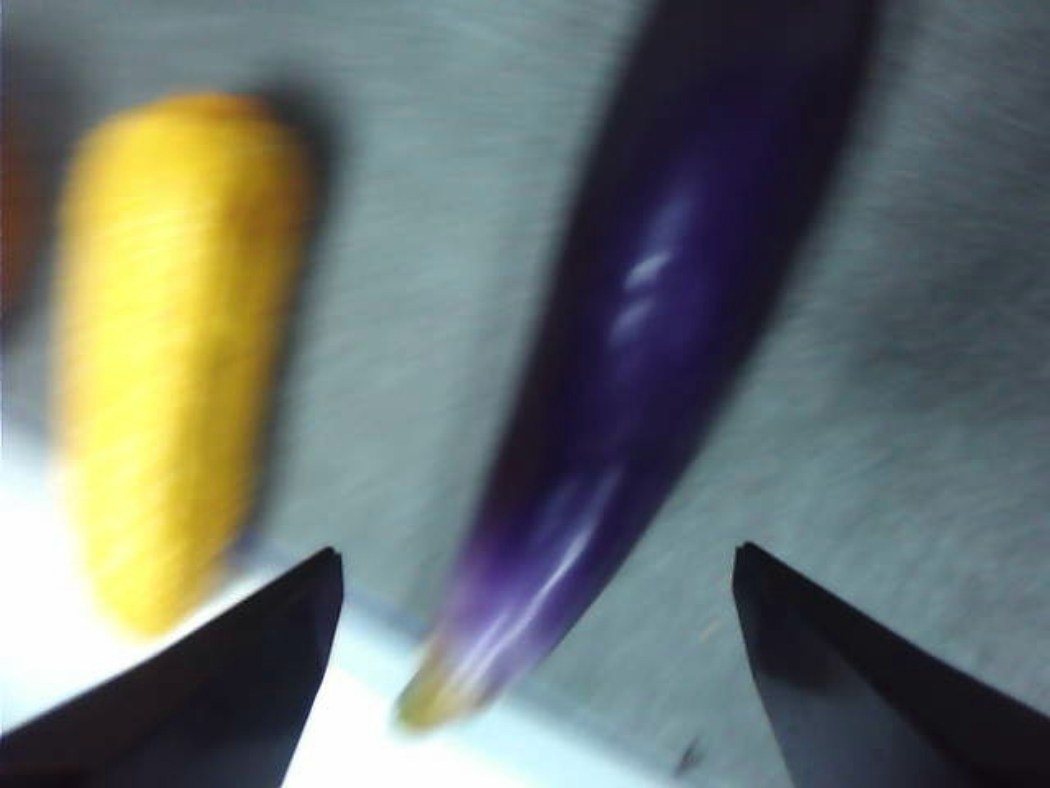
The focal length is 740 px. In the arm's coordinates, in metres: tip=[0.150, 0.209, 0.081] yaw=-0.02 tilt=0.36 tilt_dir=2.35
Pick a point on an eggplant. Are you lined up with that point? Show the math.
Eggplant: at (716, 151)
Where the gripper would land: (588, 505)
Error right in the image ~ 0.024 m
Error up in the image ~ 0.074 m
Image right, in the arm's axes = (cos(yaw), sin(yaw)) = (cos(-0.02), sin(-0.02)) = (1.000, -0.020)
Image up, in the arm's axes = (-sin(yaw), cos(yaw)) = (0.020, 1.000)
Move = error right * image right + error up * image up = 0.024 * (1.000, -0.020) + 0.074 * (0.020, 1.000) = (0.025, 0.074) m
New position = tip + move = (0.150, 0.209) + (0.025, 0.074) = (0.175, 0.283) m
Distance to move = sqrt(0.025**2 + 0.074**2) = 0.078 m
Lined up (within 0.02 m)? 0.078 >= 0.02, so no
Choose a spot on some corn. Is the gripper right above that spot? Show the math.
Corn: at (187, 189)
Where the gripper would land: (588, 505)
Error right in the image ~ -0.091 m
Error up in the image ~ 0.068 m
Image right, in the arm's axes = (cos(yaw), sin(yaw)) = (cos(-0.02), sin(-0.02)) = (1.000, -0.020)
Image up, in the arm's axes = (-sin(yaw), cos(yaw)) = (0.020, 1.000)
Move = error right * image right + error up * image up = -0.091 * (1.000, -0.020) + 0.068 * (0.020, 1.000) = (-0.090, 0.070) m
New position = tip + move = (0.150, 0.209) + (-0.090, 0.070) = (0.060, 0.279) m
Distance to move = sqrt((-0.090)**2 + 0.070**2) = 0.114 m
Lined up (within 0.02 m)? 0.114 >= 0.02, so no
